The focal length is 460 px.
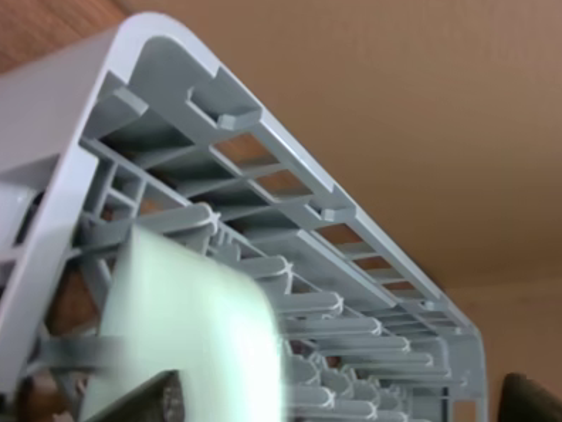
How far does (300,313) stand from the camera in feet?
0.933

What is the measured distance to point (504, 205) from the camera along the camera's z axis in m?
0.466

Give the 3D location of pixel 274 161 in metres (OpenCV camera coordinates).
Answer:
(-0.002, -0.025, 0.241)

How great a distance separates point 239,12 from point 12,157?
17.2 cm

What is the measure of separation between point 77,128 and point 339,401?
10.93 inches

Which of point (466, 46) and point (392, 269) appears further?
point (392, 269)

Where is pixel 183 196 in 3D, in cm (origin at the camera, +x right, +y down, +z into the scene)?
(-5.6, -0.8, 28.0)

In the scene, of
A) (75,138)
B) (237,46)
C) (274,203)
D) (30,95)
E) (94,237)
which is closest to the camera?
(75,138)

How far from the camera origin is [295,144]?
0.773 feet

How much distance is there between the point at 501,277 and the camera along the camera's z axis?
2.170 ft

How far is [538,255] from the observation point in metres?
0.574

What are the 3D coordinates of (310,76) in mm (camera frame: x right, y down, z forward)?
(21, -93, 322)

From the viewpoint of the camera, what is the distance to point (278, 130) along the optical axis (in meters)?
0.225

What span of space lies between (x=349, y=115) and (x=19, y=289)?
281 mm

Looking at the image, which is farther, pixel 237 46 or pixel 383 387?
pixel 383 387

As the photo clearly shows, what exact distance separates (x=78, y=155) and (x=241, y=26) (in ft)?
0.599

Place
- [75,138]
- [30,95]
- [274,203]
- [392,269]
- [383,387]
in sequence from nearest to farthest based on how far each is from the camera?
[75,138], [30,95], [274,203], [392,269], [383,387]

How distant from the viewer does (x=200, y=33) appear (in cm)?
29.9

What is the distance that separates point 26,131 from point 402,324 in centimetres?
40.3

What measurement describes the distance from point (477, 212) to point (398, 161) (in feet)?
0.466

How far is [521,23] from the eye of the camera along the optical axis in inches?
10.14

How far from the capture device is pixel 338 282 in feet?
1.211

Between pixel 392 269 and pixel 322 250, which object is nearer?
pixel 322 250
